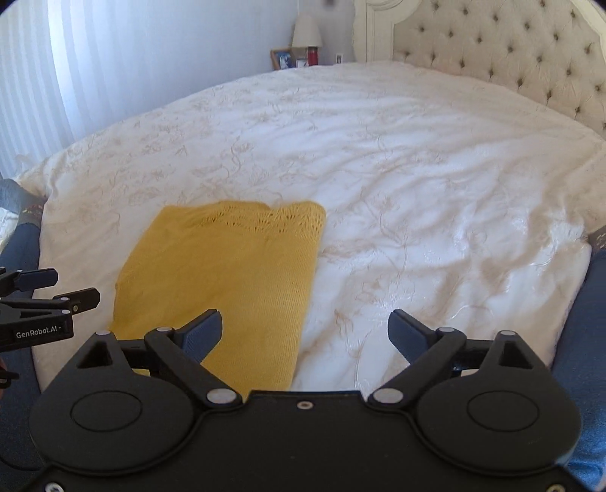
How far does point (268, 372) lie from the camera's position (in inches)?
8.44

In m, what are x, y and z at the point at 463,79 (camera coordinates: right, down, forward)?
(0.671, -0.710, 0.903)

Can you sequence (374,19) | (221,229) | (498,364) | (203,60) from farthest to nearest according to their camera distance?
(203,60) > (374,19) > (221,229) > (498,364)

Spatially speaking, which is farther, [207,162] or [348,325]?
[207,162]

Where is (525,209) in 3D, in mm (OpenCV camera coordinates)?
(374, -63, 370)

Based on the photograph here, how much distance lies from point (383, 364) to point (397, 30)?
5.450 feet

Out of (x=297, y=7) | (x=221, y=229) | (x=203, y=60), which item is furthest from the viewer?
(x=297, y=7)

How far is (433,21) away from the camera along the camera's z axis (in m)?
0.984

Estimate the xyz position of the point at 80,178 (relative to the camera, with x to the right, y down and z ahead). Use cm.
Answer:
(-54.5, -16.6, 50.7)

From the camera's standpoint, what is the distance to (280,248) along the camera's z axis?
1.045 ft

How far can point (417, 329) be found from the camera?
0.098 m

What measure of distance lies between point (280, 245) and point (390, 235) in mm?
130

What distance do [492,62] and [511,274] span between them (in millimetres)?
1290

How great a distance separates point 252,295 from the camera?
0.273 meters

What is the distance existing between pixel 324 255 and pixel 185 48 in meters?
1.632

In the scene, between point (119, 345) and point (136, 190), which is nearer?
point (119, 345)

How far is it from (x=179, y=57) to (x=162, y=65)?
0.112 meters

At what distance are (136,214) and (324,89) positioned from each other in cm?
69.5

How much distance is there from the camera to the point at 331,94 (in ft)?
2.466

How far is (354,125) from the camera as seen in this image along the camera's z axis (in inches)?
23.23

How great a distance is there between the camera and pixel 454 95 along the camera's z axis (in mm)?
776

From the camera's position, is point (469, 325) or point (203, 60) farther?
point (203, 60)

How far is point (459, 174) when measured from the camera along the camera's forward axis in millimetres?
449
